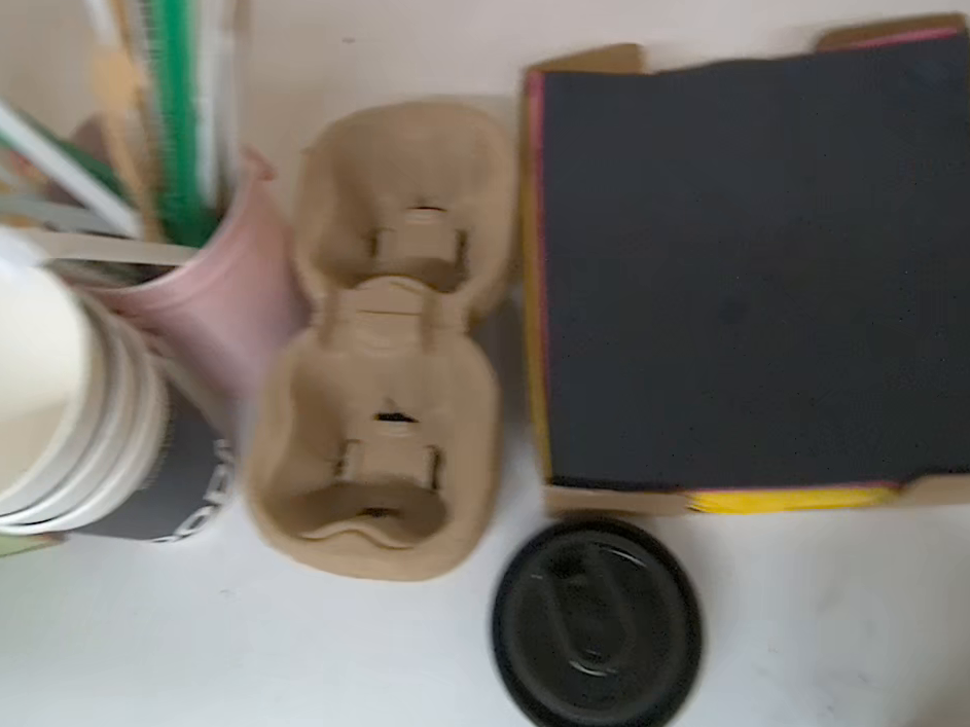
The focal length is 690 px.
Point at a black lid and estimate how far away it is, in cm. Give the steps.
Position in the image: (597, 624)
Edges: (492, 633), (701, 633)
Span in the image = 701 − 492 = 209 px
True span ≈ 8.3 cm
Distance = focal length × true span / span in the image = 690 × 8.3 / 209 = 27.4 cm
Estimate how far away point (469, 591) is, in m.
0.337
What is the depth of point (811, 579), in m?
0.316
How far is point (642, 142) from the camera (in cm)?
33.7
